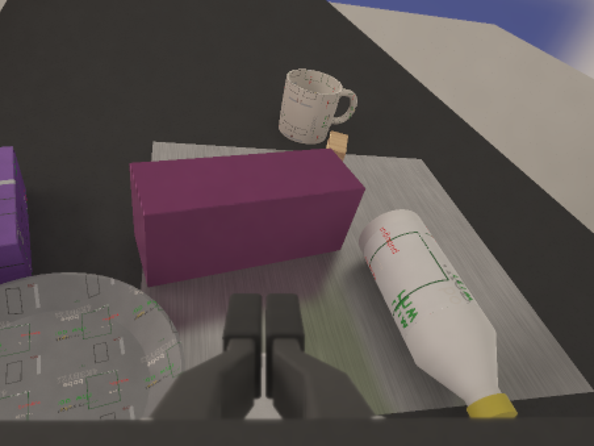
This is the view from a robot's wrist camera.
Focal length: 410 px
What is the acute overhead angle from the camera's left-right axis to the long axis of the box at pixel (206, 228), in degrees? 25
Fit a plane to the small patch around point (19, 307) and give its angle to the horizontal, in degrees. 38
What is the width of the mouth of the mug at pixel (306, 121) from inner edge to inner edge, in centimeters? 7.6
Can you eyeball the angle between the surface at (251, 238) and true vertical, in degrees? 0
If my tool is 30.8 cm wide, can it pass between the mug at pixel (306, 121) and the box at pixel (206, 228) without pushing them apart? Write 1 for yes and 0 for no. 0
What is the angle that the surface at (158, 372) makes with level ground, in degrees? 38
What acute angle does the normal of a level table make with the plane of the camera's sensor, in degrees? 40
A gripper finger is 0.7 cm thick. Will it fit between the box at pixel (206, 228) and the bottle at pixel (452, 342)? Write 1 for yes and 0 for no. 1
